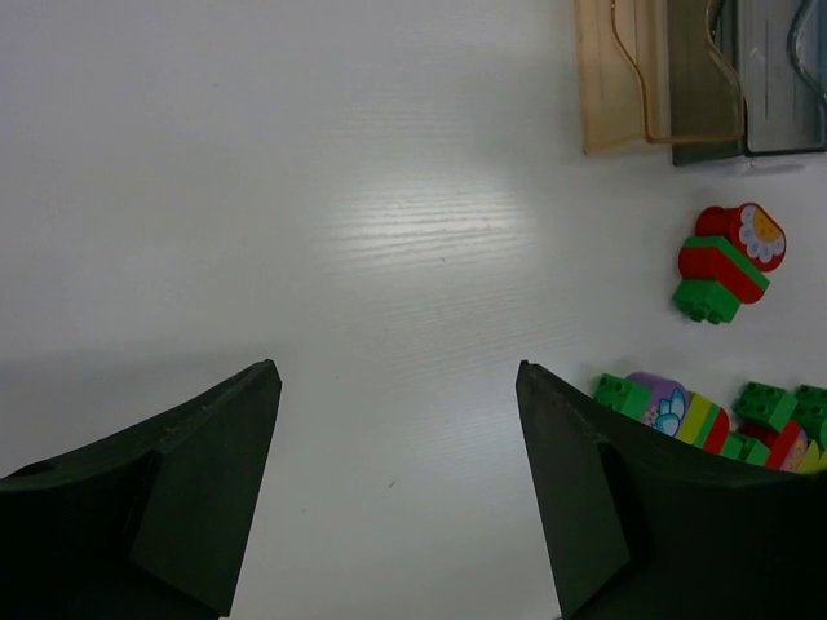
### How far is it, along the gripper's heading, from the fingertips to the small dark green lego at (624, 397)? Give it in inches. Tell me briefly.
About 3.9 inches.

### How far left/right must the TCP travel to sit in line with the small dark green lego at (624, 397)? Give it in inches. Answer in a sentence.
My estimate is 6.0 inches right.

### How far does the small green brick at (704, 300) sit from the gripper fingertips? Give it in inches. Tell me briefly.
Something like 12.2 inches.

